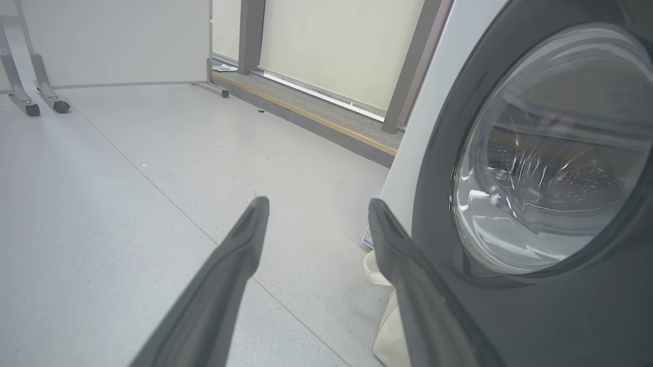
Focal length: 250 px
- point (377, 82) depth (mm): 1534
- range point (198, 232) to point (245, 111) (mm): 1080
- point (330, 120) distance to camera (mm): 1443
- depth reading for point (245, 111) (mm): 1609
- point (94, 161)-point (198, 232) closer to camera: point (198, 232)
